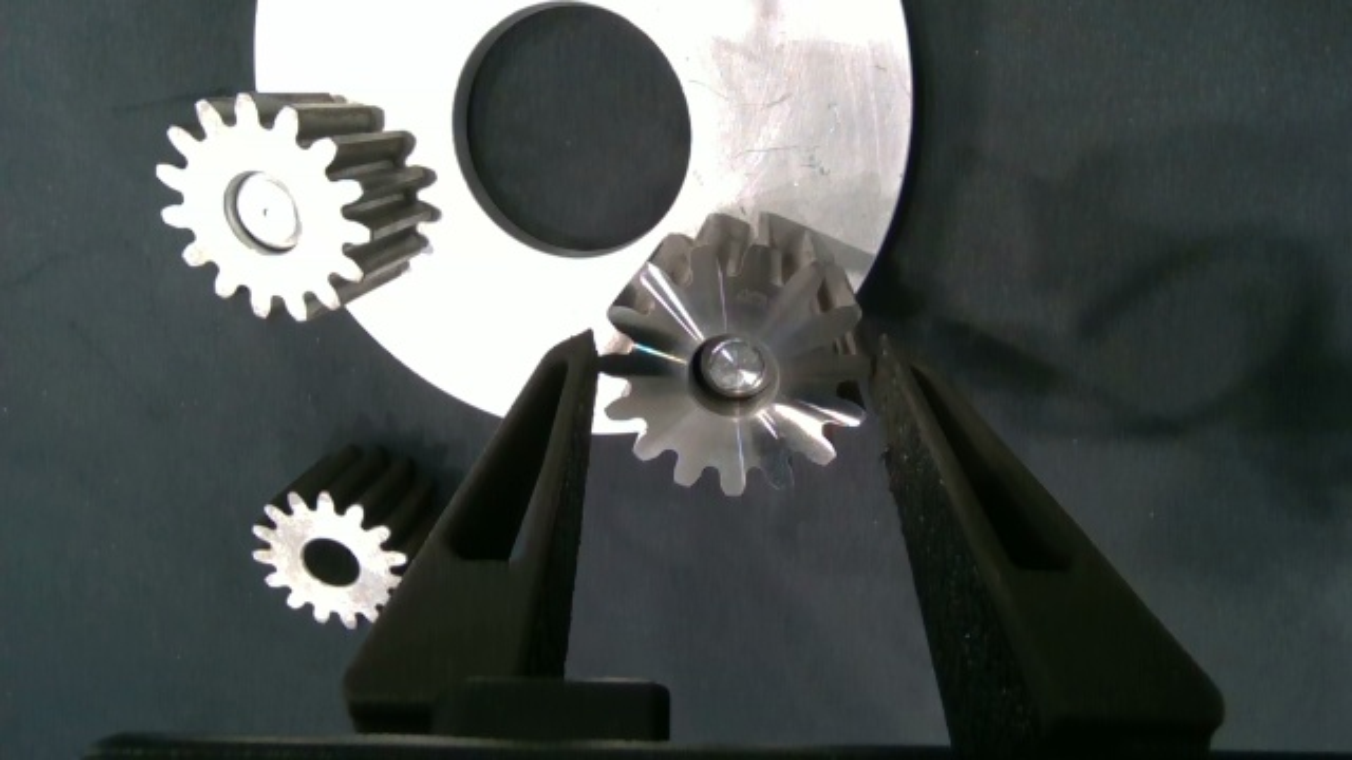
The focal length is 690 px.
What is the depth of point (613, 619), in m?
0.201
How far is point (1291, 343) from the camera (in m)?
0.151
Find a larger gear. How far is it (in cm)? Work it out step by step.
Pixel: (303, 212)
Edges: (293, 315), (299, 95)
Span in pixels = sqrt((299 - 293)**2 + (315 - 95)**2) = 220 px
Physical span ~ 4.1 cm
Depth = focal length * physical span / span in pixels = 690 * 4.1 / 220 = 12.9 cm
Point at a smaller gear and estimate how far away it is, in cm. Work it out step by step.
Pixel: (349, 528)
Edges: (296, 606), (385, 455)
Span in pixels = sqrt((385 - 296)**2 + (606 - 455)**2) = 175 px
Physical span ~ 4.5 cm
Depth = focal length * physical span / span in pixels = 690 * 4.5 / 175 = 17.7 cm
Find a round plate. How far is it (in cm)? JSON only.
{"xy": [791, 66], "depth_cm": 13.1}
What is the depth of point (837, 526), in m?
0.181
